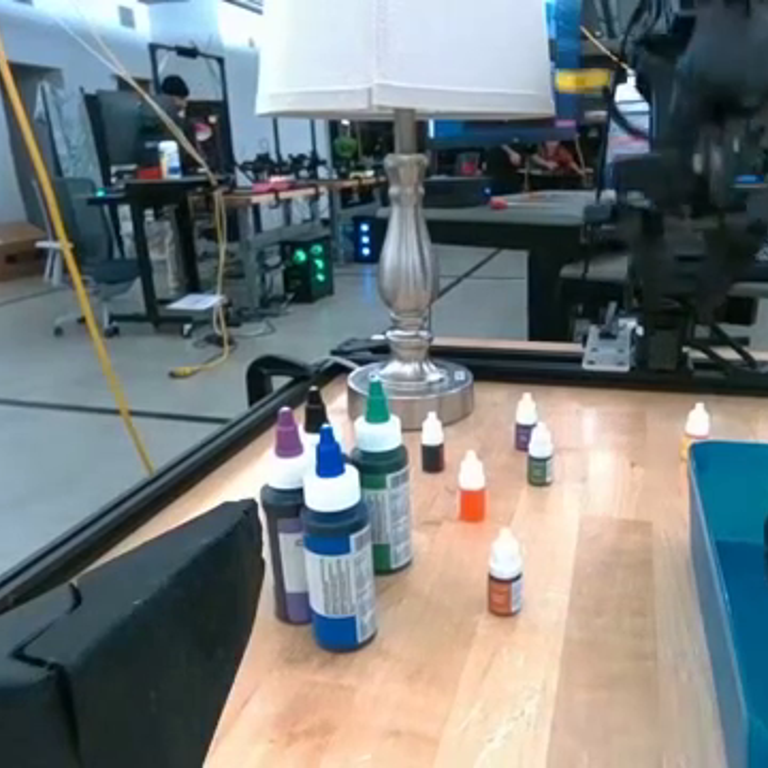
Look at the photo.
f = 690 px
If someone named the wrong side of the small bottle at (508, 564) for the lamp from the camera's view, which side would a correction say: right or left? Left.
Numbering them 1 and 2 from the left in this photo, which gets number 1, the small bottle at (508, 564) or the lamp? The lamp.
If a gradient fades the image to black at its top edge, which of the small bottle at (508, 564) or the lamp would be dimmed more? The lamp.
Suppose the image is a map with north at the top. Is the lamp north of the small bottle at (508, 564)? Yes.
